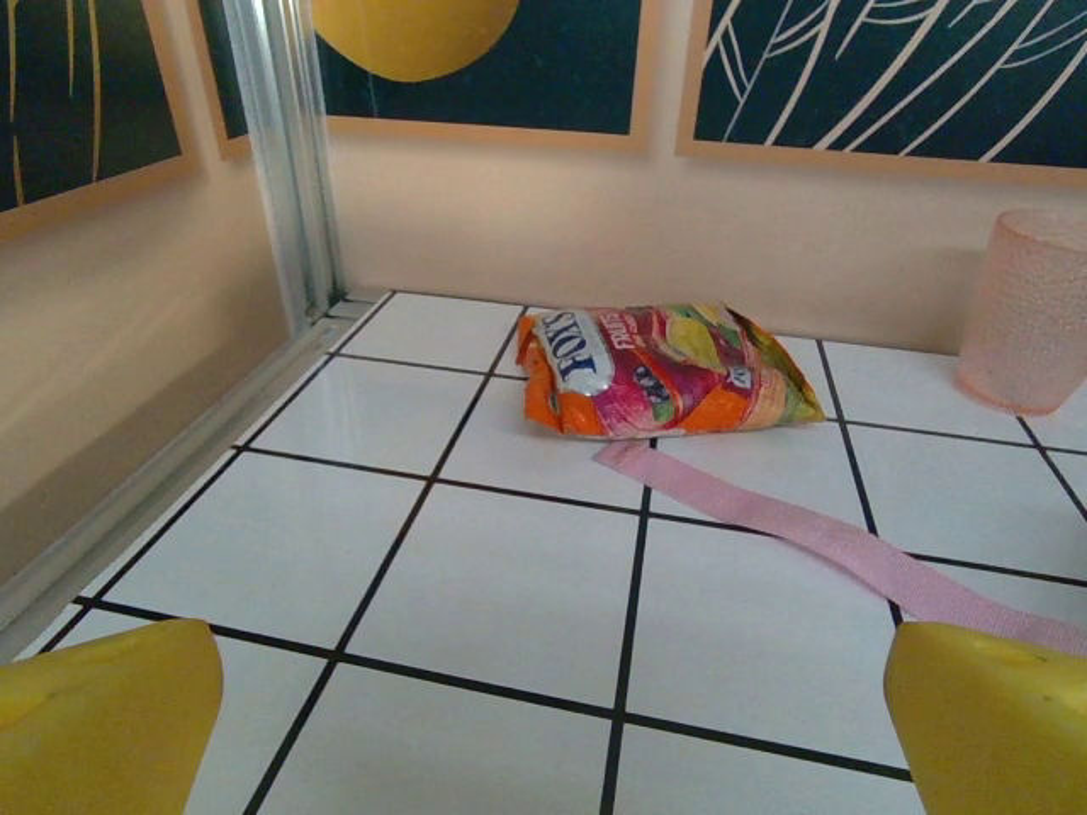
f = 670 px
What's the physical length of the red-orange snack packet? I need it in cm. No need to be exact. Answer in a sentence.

Lengthwise, the red-orange snack packet comes in at around 15 cm.

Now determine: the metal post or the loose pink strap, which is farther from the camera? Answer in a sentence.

From the camera's viewpoint, the farther of the metal post and the loose pink strap is the metal post.

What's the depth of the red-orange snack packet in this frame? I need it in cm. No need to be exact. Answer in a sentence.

The distance from the camera to the red-orange snack packet is 34 cm.

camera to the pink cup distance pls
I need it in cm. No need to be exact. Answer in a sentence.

The pink cup is at a depth of 34 cm.

